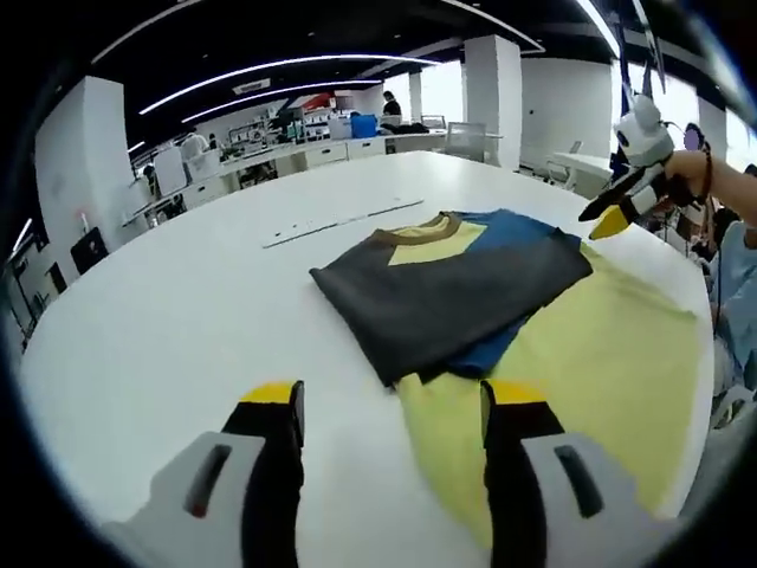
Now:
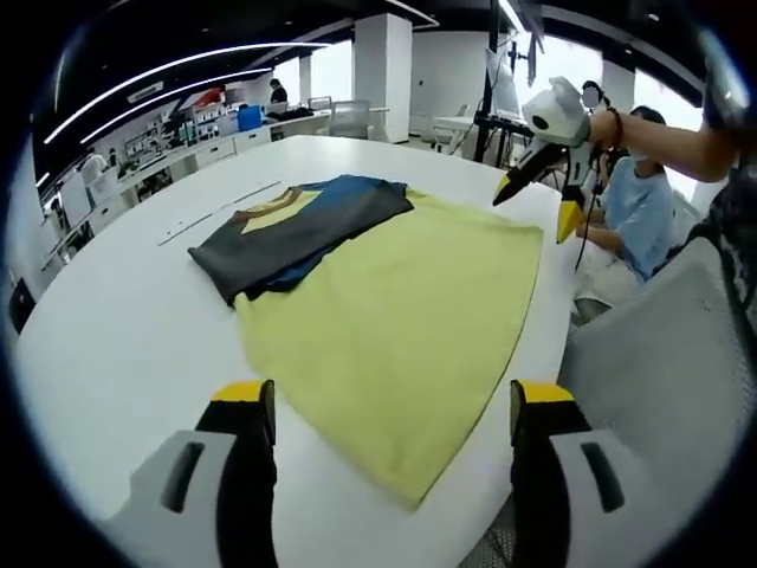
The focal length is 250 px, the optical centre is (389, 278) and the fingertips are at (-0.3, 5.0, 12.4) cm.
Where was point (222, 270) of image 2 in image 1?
[367, 318]
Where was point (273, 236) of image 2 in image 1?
[440, 280]
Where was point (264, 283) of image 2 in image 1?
[445, 362]
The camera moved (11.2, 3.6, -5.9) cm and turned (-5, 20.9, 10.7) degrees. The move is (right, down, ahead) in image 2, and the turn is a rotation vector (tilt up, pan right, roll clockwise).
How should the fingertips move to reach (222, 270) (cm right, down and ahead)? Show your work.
Match in image 1: (367, 318)
Lens distortion: too large to triangulate
Estimated depth ≈ 23.9 cm
Right of the camera ≈ -19.0 cm
Down from the camera ≈ -0.9 cm
Offset = (right, down, depth) − fingertips = (-19.0, -0.9, 23.9) − (-0.3, 5.0, 12.4) = (-18.7, -5.9, 11.5) cm
Between the fingers? no
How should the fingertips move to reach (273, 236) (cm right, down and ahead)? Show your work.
Match in image 1: (440, 280)
Lens distortion: too large to triangulate
Estimated depth ≈ 30.4 cm
Right of the camera ≈ -15.4 cm
Down from the camera ≈ -5.6 cm
Offset = (right, down, depth) − fingertips = (-15.4, -5.6, 30.4) − (-0.3, 5.0, 12.4) = (-15.1, -10.6, 18.0) cm
Between the fingers? no
